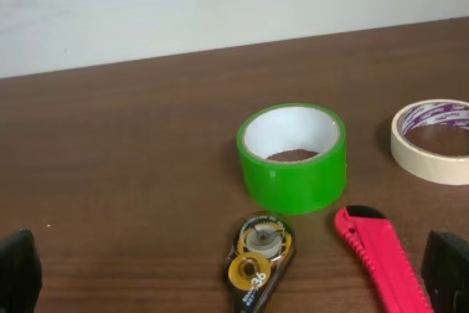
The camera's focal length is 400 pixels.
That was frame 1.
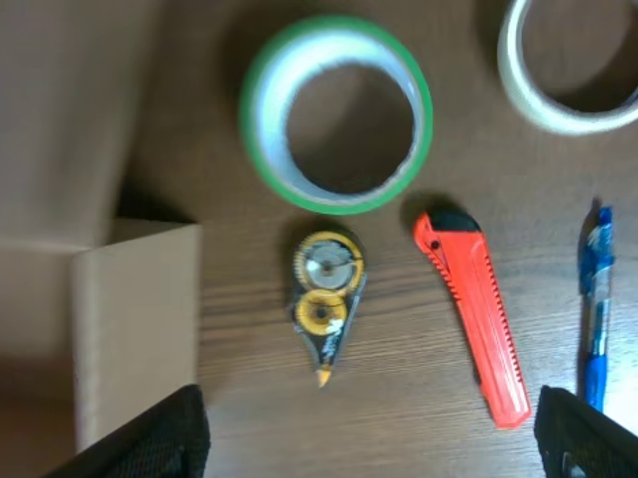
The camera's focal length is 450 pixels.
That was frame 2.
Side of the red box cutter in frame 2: right.
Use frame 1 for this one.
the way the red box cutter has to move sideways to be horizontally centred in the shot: left.
